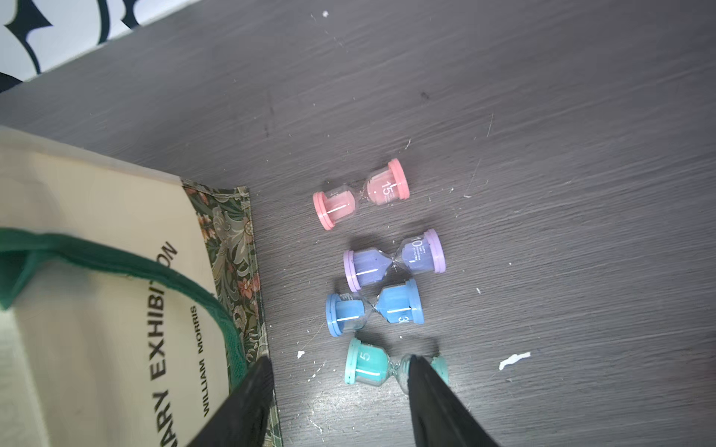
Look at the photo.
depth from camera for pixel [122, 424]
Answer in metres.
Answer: 0.138 metres
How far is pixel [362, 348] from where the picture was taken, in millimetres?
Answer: 272 millimetres
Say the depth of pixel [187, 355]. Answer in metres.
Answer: 0.190 metres
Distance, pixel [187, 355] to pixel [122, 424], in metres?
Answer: 0.053 metres
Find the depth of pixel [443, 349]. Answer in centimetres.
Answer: 27.8 centimetres
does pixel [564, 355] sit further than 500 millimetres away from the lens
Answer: no
